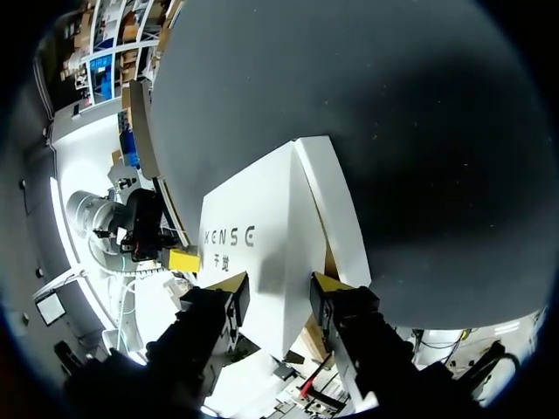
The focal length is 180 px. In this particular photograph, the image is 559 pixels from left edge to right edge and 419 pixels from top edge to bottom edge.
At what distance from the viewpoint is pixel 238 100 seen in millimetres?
186

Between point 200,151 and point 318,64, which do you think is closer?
point 318,64

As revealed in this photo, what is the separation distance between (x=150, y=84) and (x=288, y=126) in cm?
334.2

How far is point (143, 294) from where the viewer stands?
2290 millimetres

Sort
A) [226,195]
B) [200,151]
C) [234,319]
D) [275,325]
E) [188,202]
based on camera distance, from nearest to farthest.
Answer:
[234,319], [275,325], [226,195], [200,151], [188,202]

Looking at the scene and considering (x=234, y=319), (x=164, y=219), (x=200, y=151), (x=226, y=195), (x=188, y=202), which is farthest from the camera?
(x=164, y=219)

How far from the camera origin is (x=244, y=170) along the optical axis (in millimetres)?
156

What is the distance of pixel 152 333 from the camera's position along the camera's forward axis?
2.097 m

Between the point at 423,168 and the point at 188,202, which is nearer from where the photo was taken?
the point at 423,168

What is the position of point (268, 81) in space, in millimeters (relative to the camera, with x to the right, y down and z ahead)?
(-13, -126, 148)

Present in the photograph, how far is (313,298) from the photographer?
0.329 ft

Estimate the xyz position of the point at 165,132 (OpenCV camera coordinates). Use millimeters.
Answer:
(-348, -234, 436)

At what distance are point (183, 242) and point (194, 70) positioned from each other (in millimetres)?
1202

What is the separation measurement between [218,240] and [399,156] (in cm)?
17.5

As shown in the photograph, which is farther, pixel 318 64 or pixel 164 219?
pixel 164 219

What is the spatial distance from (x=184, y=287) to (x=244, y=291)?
323.8 centimetres

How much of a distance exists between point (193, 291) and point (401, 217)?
0.142 m

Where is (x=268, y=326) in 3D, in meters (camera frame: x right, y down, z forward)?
(-0.009, 0.075, 0.102)

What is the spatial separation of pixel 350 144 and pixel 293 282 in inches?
4.10

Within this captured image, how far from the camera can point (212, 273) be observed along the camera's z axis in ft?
0.585

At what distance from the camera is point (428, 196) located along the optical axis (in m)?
0.096

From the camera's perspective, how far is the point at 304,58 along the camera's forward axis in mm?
114

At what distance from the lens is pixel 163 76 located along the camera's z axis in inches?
13.45
